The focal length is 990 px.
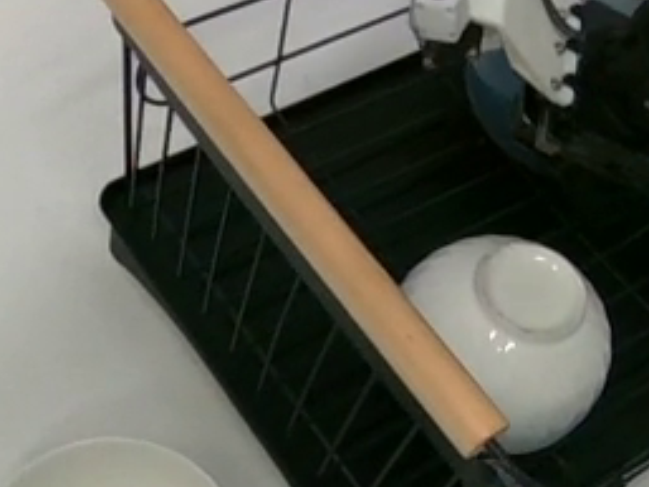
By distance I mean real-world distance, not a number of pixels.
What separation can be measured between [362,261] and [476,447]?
0.240ft

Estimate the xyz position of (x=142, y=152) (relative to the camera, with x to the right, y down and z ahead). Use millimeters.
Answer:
(-116, -57, 630)

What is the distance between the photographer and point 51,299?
0.570 m

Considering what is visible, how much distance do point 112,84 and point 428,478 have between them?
339 millimetres

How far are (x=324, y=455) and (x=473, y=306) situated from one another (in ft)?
0.360

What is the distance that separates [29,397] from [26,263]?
88 mm

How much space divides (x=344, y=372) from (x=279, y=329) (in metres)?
0.045

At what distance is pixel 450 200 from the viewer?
629mm

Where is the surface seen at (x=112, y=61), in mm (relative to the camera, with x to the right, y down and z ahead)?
(-145, -123, 682)

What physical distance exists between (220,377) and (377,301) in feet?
0.682

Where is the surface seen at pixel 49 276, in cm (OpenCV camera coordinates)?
(-16.4, 1.9, 57.8)

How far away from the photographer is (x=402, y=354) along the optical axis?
32.9 cm

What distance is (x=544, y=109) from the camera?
1.478 feet

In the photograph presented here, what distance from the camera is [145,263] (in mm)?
551

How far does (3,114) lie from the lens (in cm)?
63.8

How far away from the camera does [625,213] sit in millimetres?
637

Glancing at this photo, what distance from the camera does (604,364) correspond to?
50.6 centimetres

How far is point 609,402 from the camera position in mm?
573
